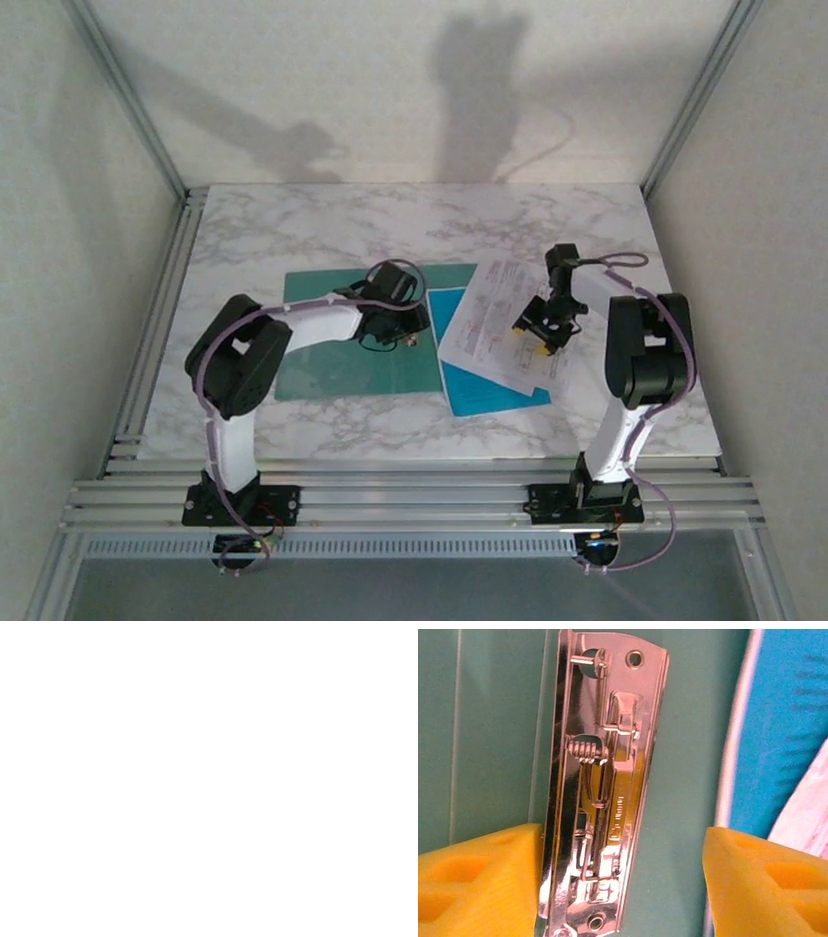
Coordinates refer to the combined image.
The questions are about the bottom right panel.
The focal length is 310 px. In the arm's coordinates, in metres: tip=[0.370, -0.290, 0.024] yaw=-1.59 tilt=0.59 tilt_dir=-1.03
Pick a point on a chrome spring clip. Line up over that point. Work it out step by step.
Chrome spring clip: at (608, 762)
Spot straight below the gripper: (625, 841)
Error right in the picture: about -0.006 m
Error up in the picture: about 0.026 m
Picture right, in the arm's axes = (cos(yaw), sin(yaw)) = (cos(-1.59), sin(-1.59)) = (-0.019, -1.000)
Picture up, in the arm's axes = (-sin(yaw), cos(yaw)) = (1.000, -0.019)
Move = error right * picture right + error up * picture up = -0.006 * (-0.019, -1.000) + 0.026 * (1.000, -0.019) = (0.026, 0.006) m
New position = tip + move = (0.370, -0.290) + (0.026, 0.006) = (0.396, -0.284) m
Length of the move = sqrt(0.026^2 + 0.006^2) = 0.027 m
Already lined up (within 0.02 m)? 0.027 >= 0.02, so no
